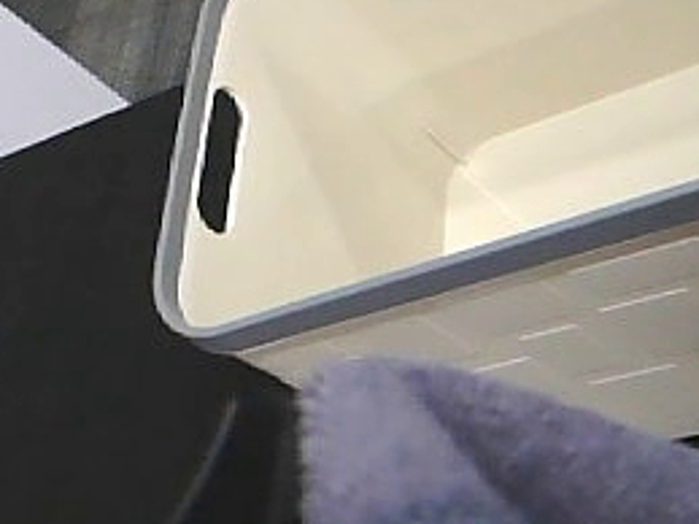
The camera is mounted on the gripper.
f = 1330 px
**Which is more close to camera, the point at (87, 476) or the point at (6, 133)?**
the point at (87, 476)

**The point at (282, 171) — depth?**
71.2 centimeters

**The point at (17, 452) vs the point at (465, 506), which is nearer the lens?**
the point at (465, 506)

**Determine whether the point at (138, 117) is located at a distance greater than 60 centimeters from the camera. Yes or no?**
yes

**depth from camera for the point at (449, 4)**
72.8 centimeters

